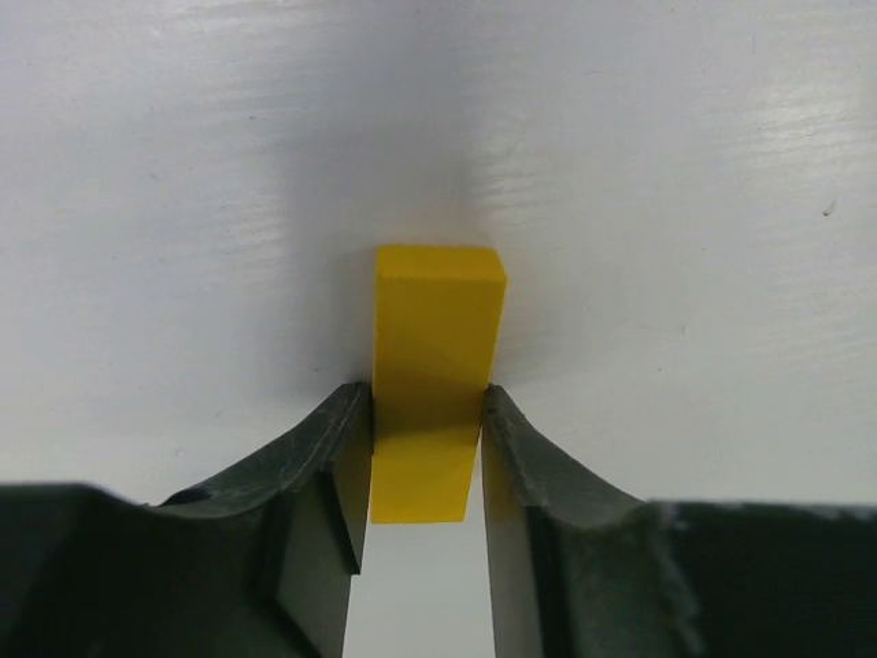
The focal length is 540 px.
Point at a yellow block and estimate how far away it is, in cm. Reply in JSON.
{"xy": [436, 329], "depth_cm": 12.2}
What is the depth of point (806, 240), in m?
0.138
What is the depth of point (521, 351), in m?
0.150
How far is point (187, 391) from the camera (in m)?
0.148
